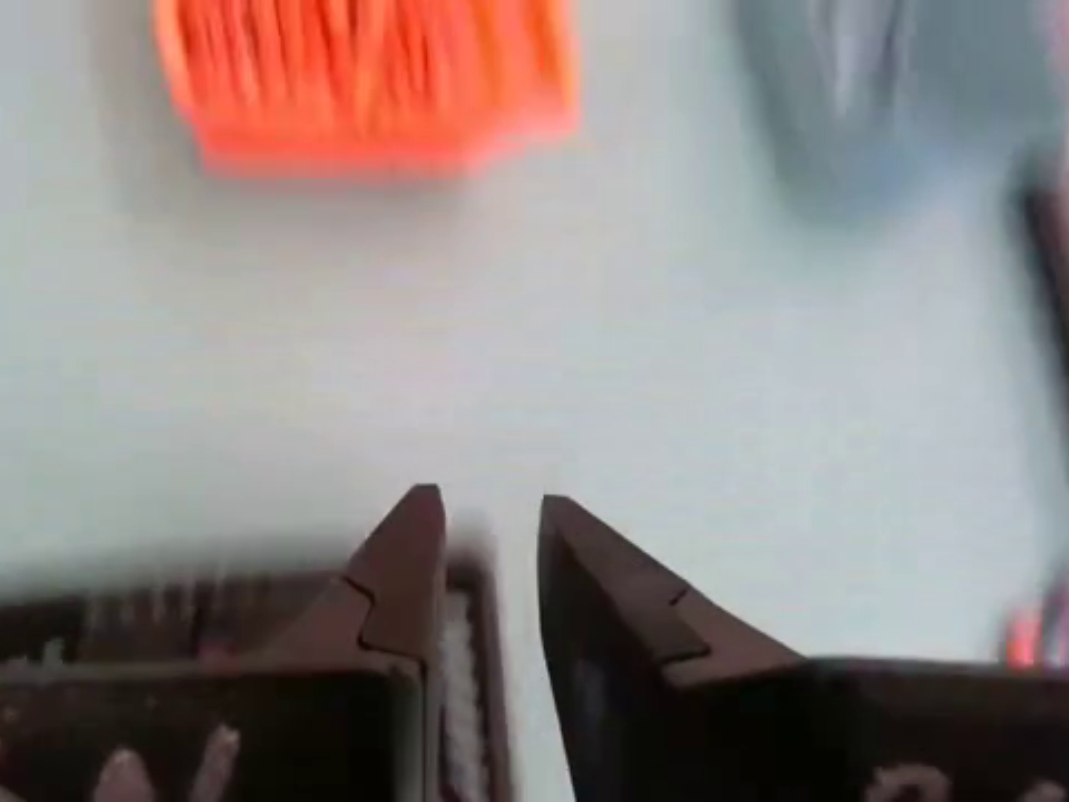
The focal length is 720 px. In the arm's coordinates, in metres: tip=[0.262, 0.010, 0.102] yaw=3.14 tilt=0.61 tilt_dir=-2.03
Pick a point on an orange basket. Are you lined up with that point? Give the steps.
Orange basket: at (357, 121)
Going straight down, the gripper lands at: (352, 534)
Error right in the picture ≈ -0.007 m
Error up in the picture ≈ 0.115 m
Picture right, in the arm's axes = (cos(yaw), sin(yaw)) = (cos(3.14), sin(3.14)) = (-1.000, 0.002)
Picture up, in the arm's axes = (-sin(yaw), cos(yaw)) = (-0.002, -1.000)
Move = error right × picture right + error up × picture up = -0.007 × (-1.000, 0.002) + 0.115 × (-0.002, -1.000) = (0.007, -0.115) m
Target = tip + move = (0.262, 0.010) + (0.007, -0.115) = (0.269, -0.105) m
Length of the move = √(0.007² + (-0.115)²) = 0.115 m
Lined up (within 0.02 m)? 0.115 ≥ 0.02, so no
